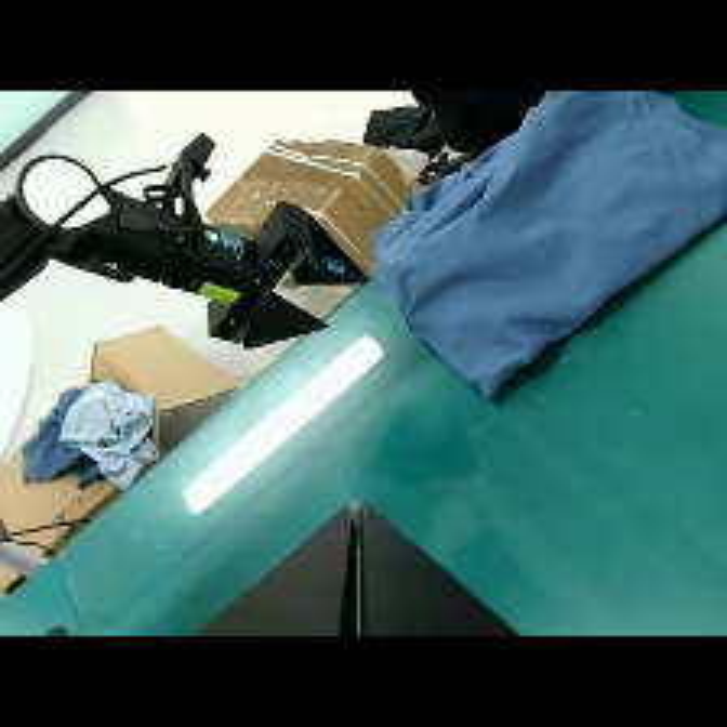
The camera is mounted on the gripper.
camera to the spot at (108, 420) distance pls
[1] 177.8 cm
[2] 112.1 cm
1
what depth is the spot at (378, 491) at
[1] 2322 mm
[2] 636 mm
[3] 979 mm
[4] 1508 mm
2
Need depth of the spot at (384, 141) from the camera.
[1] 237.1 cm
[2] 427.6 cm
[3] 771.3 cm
1
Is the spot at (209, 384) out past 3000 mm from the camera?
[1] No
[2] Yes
1
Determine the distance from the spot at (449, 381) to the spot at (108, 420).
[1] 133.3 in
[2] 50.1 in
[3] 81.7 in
2
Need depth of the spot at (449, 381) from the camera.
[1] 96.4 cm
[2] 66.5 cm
2
